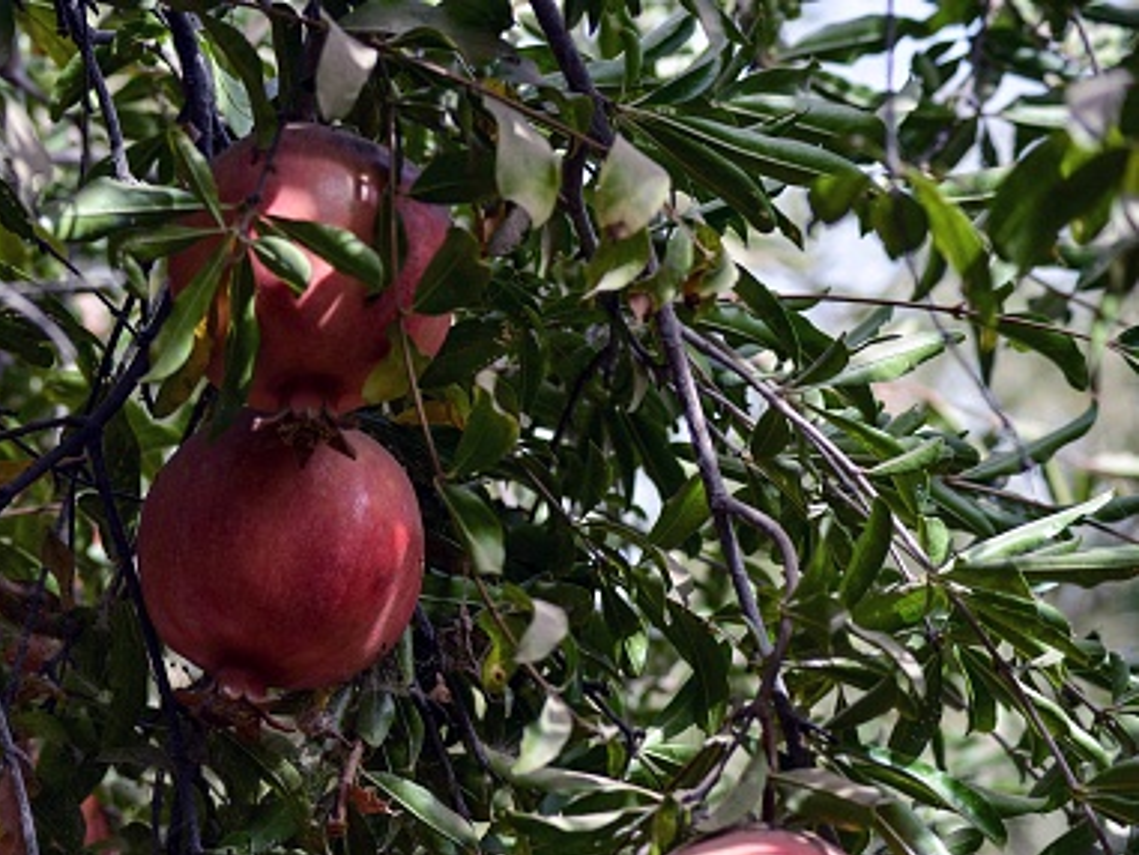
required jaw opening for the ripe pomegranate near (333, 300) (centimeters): 8.6
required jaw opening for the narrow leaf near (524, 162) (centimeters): 1.8
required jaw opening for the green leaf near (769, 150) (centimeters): 1.3
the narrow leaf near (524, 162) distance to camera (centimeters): 96.4
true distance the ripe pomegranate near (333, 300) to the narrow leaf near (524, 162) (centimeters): 7.0
